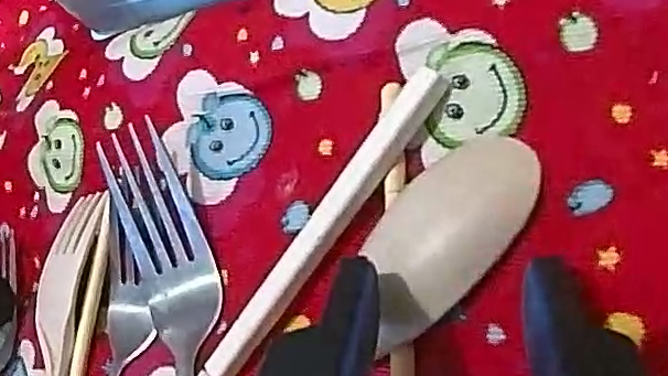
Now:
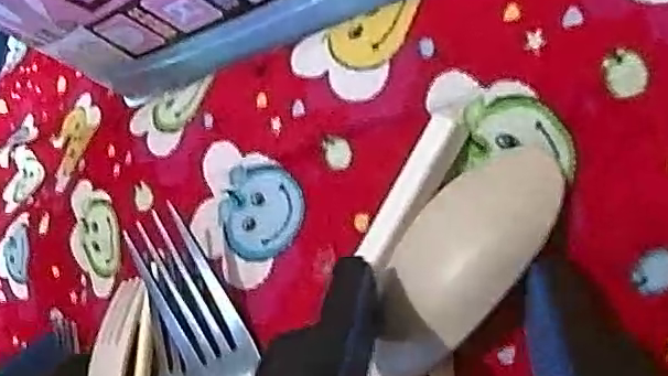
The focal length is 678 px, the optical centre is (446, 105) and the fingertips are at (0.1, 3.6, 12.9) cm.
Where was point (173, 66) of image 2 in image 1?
[153, 1]
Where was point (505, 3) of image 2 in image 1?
out of view
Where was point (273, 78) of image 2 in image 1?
[256, 16]
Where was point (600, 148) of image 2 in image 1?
[549, 91]
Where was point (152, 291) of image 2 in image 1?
[115, 204]
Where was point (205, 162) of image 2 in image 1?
[179, 88]
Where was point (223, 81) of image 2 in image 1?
[205, 16]
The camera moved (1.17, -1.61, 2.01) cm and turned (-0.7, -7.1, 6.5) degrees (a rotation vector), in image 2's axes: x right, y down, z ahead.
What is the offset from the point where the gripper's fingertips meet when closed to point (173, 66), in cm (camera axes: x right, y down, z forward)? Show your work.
In image 1: (153, 1)
Lens distortion: too large to triangulate
Depth by eye ≈ 21.2 cm
Right of the camera ≈ -9.1 cm
Down from the camera ≈ -1.3 cm
Offset = (right, down, depth) − fingertips = (-9.1, -1.3, 21.2) − (0.1, 3.6, 12.9) = (-9.2, -4.9, 8.3) cm
Would closing now pinch that exact spot? no
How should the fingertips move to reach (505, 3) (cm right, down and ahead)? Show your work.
In image 1: out of view, so can't triangulate
Depth by eye ≈ 14.0 cm
Right of the camera = (x − centre x) × depth / focal length = (505 − 446) × 14.0 / 678 = 1.2 cm
Down from the camera = (y − centre y) × depth / focal length = (3 − 105) × 14.0 / 678 = -2.1 cm
Offset = (right, down, depth) − fingertips = (1.2, -2.1, 14.0) − (0.1, 3.6, 12.9) = (1.1, -5.7, 1.1) cm
Would closing now pinch that exact spot? no
